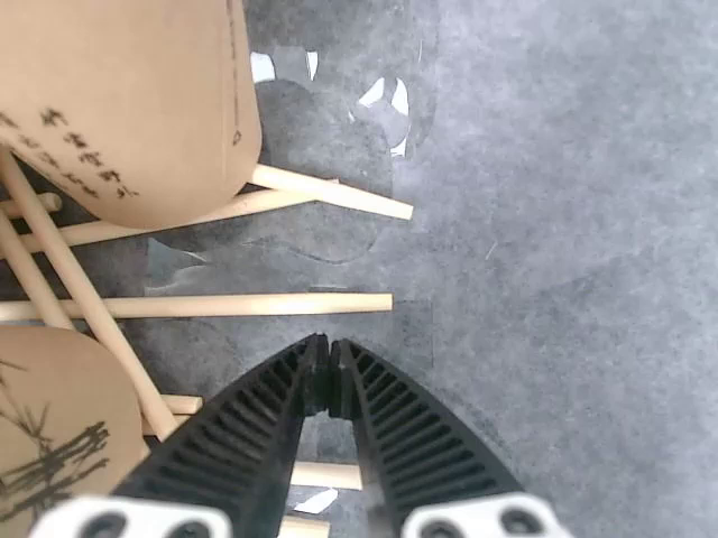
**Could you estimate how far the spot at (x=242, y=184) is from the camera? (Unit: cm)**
It's 13.6 centimeters away.

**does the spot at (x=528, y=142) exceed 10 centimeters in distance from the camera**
Yes

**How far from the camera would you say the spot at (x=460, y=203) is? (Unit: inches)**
5.6 inches.

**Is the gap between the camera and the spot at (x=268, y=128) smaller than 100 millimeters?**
No

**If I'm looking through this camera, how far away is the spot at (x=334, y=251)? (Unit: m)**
Around 0.143 meters.

